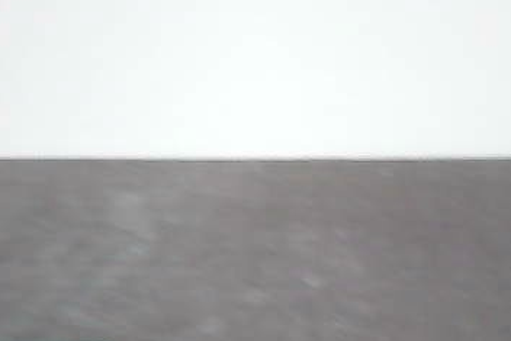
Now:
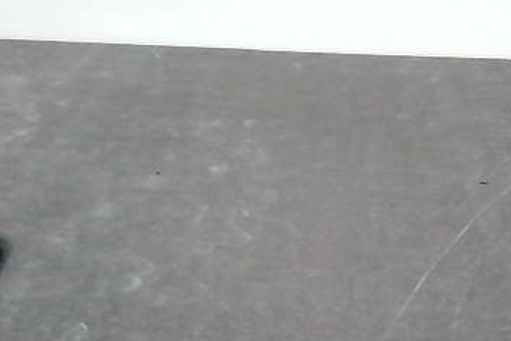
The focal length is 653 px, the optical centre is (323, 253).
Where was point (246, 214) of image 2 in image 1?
[340, 327]
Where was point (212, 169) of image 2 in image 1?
[310, 282]
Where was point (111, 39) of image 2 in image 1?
[213, 156]
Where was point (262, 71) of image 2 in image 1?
[351, 181]
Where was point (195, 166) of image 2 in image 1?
[292, 279]
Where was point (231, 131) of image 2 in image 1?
[324, 242]
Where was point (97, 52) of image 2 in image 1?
[202, 169]
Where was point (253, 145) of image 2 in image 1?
[345, 257]
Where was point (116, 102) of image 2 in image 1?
[220, 217]
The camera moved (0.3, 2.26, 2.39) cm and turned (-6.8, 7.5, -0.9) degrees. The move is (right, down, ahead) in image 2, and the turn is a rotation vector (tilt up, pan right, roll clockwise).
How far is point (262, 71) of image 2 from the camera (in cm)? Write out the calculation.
Same point in image 1: (351, 181)
Lens distortion: small
Corrected for the turn = (351, 181) rotated by (6.8, -7.5, 0.9) degrees = (267, 100)
Disparity in y = 100 - 71 = 29 px
Pixels from centre = 100 - 253 = -153 px
Depth = (focal length · move down - pixels from centre · move ahead) / disparity = (653 · 2.26 - (-153) · 2.39) / 29 = (1475.78 - (-365.67)) / 29 = 1841.45 / 29 = 63.5 cm
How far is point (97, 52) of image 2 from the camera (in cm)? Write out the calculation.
Same point in image 1: (202, 169)
Lens distortion: small
Corrected for the turn = (202, 169) rotated by (6.8, -7.5, 0.9) degrees = (109, 81)
Disparity in y = 81 - 52 = 29 px
Pixels from centre = 81 - 253 = -172 px
Depth = (focal length · move down - pixels from centre · move ahead) / disparity = (653 · 2.26 - (-172) · 2.39) / 29 = (1475.78 - (-411.08)) / 29 = 1886.86 / 29 = 65.1 cm
